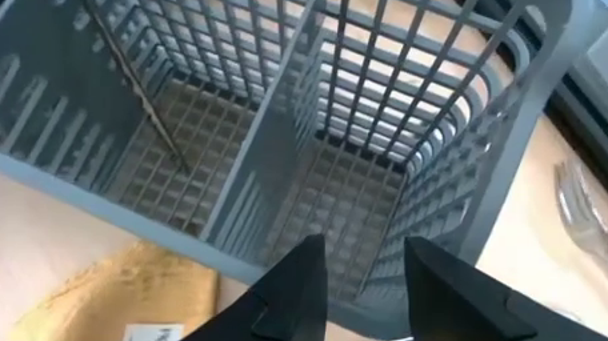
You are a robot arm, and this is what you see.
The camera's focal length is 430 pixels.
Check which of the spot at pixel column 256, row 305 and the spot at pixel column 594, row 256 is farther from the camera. The spot at pixel column 594, row 256 sits farther back.
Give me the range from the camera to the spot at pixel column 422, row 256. Estimated at 9.0 cm.
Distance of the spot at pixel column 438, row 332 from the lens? About 8.0 cm from the camera.
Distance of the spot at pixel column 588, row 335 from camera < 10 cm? Yes
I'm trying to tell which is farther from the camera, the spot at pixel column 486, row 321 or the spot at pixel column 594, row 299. Farther: the spot at pixel column 594, row 299
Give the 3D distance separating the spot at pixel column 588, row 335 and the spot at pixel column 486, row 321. Close to 1.4 cm.
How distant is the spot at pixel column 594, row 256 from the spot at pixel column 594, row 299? Just about 2.4 cm.
